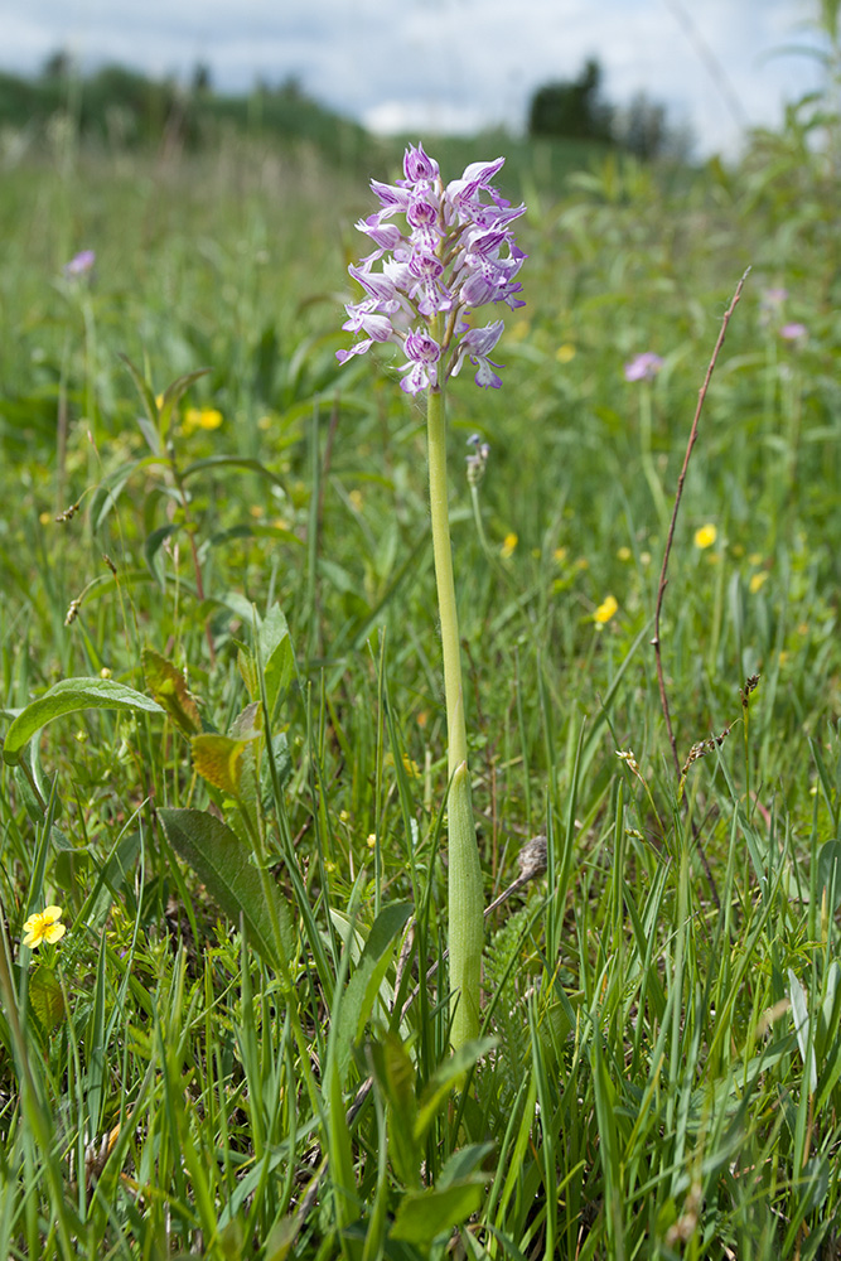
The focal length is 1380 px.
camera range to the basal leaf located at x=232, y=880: 0.395m
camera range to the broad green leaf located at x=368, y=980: 0.359m
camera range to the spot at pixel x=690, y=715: 0.598m
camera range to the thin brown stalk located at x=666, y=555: 0.430m
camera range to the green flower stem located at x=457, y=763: 0.372m
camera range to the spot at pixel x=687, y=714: 0.597m
